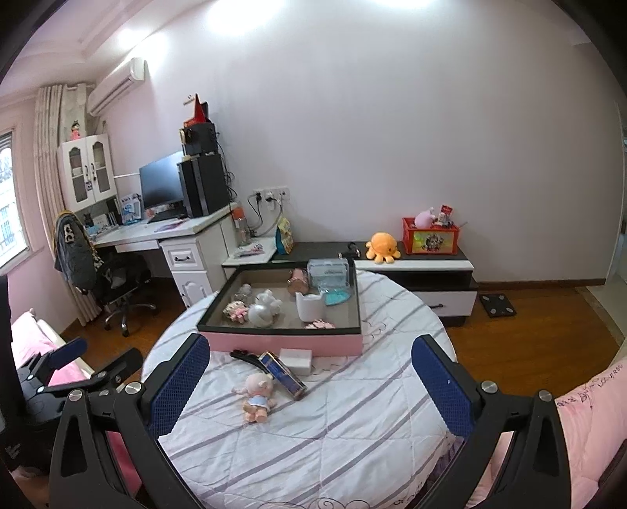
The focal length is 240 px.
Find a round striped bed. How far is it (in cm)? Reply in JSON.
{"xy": [333, 431], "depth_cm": 25.0}
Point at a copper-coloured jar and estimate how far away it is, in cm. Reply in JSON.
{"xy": [297, 279], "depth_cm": 51.8}
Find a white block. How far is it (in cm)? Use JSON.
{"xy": [296, 358], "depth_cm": 35.1}
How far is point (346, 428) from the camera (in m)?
0.251
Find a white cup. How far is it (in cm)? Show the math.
Pixel: (310, 306)
Edges: (297, 308), (324, 308)
Span in pixels = 324 − 297 = 27 px
Actual span ≈ 5.0 cm
Depth = focal length × actual span / span in pixels = 240 × 5.0 / 27 = 44.4 cm
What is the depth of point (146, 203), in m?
1.596
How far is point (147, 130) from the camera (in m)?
1.461
